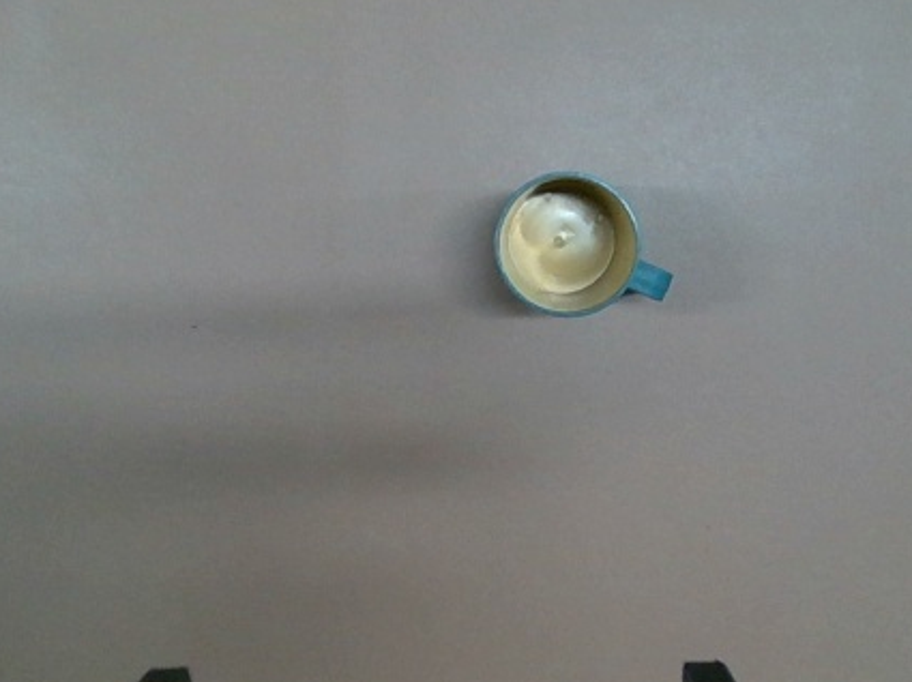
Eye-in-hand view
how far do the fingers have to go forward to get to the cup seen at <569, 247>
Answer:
approx. 41.2 cm
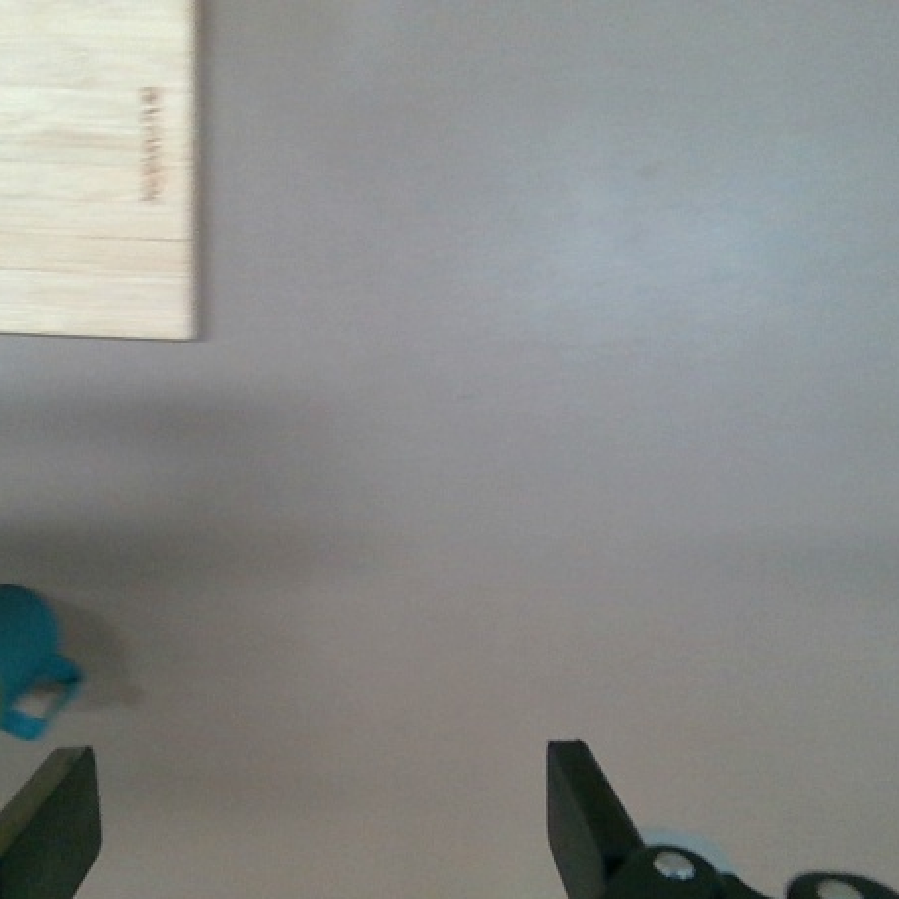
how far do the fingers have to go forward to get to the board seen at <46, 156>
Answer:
approx. 33.8 cm
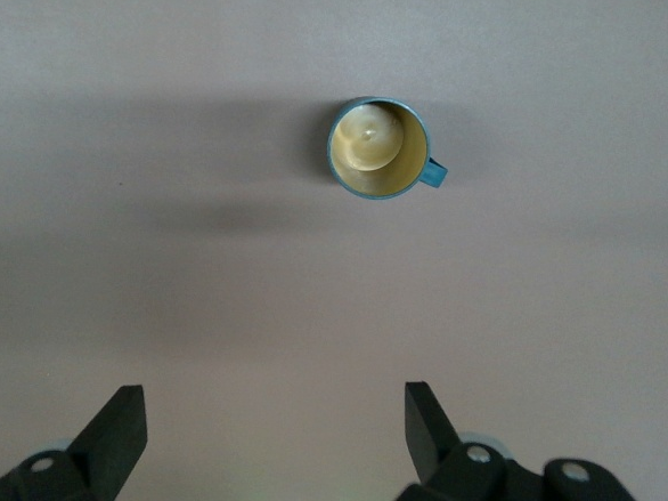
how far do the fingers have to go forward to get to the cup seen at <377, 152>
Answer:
approx. 29.7 cm
